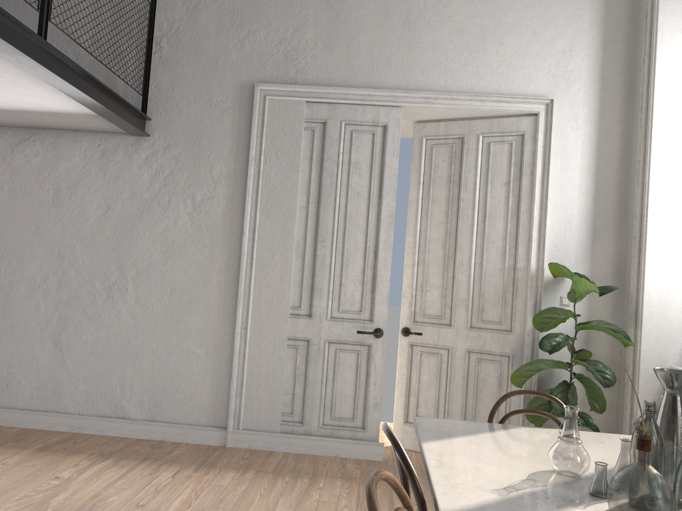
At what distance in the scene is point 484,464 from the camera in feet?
6.52

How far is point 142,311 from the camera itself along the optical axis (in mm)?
4806

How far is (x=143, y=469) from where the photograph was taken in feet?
13.1

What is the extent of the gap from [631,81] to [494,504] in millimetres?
4114

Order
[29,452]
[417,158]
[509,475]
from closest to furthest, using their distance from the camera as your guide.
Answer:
[509,475], [29,452], [417,158]

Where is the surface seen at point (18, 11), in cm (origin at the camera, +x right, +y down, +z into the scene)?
(-273, -211, 499)

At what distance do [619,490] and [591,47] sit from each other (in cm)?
412

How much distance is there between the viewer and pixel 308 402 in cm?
471

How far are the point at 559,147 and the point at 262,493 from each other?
337cm

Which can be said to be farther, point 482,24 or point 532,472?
point 482,24

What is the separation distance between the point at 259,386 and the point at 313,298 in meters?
0.82

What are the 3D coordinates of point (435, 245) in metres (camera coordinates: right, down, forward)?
(0.81, -0.13, 5.01)

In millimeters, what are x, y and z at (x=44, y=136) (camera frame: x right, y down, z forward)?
(-2470, -1040, 4927)

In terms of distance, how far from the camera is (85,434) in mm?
4727

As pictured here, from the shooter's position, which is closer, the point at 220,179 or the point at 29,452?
the point at 29,452

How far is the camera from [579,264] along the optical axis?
15.1ft

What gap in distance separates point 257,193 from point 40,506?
2.62m

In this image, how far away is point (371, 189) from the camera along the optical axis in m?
4.76

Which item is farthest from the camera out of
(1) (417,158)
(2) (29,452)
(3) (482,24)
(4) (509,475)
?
(1) (417,158)

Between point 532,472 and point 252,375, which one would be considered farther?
point 252,375

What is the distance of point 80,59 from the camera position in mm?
4938

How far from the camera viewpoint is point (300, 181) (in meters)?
4.81

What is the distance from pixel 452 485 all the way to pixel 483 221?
335 centimetres
